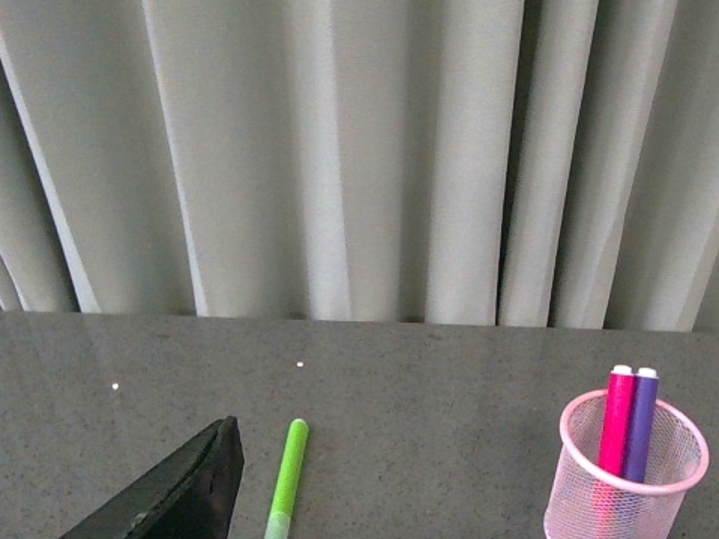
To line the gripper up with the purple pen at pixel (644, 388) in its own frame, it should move 0.126 m to the right and 0.148 m down.
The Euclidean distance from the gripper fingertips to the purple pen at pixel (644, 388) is 0.289 m.
